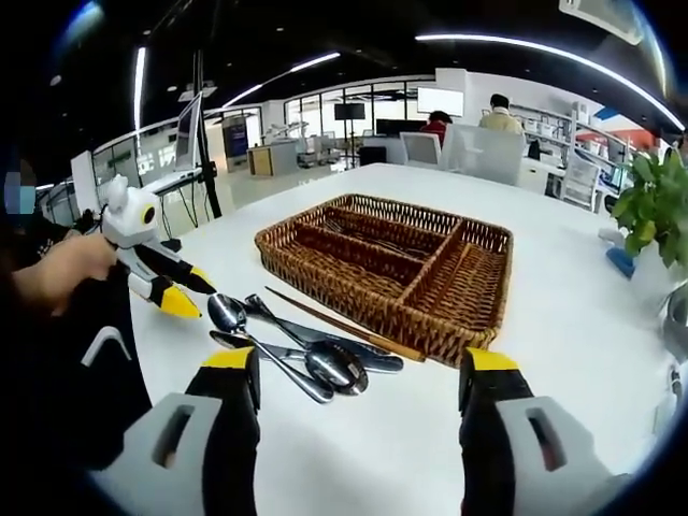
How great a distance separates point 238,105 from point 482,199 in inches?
264.53

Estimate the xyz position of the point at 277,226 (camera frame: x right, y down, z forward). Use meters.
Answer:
(-0.132, -0.041, 0.370)

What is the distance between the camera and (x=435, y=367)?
190mm

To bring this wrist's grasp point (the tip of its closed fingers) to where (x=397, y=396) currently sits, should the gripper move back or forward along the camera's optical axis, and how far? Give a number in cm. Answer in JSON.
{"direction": "forward", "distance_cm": 4.0}

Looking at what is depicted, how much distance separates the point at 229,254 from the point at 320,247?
0.188m

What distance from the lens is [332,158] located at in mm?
5035

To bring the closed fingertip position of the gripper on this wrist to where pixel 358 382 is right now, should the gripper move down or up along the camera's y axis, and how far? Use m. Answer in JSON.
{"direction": "down", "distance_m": 0.064}

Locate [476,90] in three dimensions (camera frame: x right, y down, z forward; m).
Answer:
(2.515, -3.325, 3.360)

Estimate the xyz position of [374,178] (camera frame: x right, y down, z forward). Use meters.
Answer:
(0.072, -0.271, 0.830)

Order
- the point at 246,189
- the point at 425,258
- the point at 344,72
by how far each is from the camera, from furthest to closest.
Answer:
1. the point at 344,72
2. the point at 246,189
3. the point at 425,258

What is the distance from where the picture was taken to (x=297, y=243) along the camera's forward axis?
1.318 ft

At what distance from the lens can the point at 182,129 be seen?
0.554 m

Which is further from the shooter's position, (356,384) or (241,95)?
(241,95)

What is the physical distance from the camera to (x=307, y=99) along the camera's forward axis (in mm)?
5022

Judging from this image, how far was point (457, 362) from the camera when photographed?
0.179 metres

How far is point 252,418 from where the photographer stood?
0.068m

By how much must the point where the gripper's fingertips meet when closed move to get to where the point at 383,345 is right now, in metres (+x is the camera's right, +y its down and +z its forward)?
(0.016, 0.041, 0.087)

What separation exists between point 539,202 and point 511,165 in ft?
1.006

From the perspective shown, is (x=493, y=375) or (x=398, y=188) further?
(x=398, y=188)

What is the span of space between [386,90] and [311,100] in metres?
2.001

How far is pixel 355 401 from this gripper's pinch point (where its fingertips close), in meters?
0.086

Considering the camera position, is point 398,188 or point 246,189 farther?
point 246,189

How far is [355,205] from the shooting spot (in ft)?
1.632

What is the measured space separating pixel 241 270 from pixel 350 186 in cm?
50.9

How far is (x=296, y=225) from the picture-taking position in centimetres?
38.7

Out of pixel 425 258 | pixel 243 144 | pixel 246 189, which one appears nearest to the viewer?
pixel 425 258

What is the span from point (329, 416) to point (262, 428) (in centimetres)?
6.1
